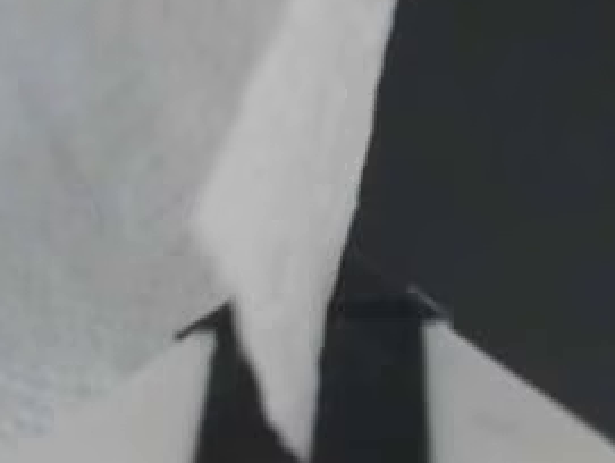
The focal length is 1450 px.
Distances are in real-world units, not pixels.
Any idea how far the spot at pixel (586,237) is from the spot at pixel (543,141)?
1.6cm.

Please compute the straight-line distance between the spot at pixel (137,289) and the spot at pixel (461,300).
4.7cm.

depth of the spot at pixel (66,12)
20.5cm.

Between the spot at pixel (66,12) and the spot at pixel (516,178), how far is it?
6.9cm.

